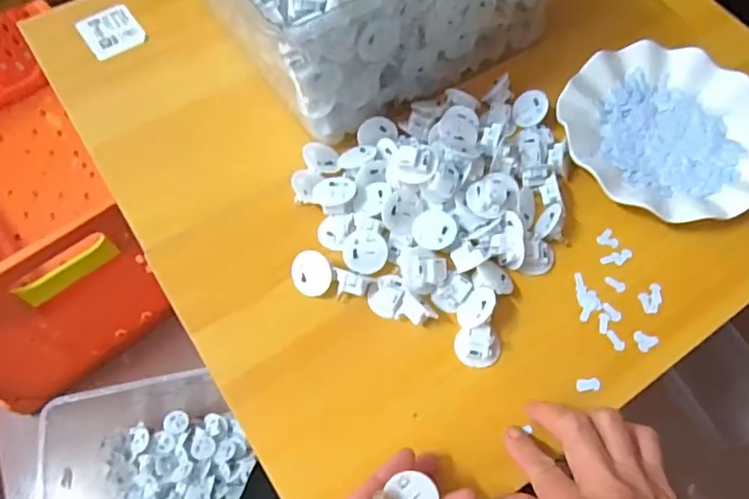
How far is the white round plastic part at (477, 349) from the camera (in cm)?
39.8
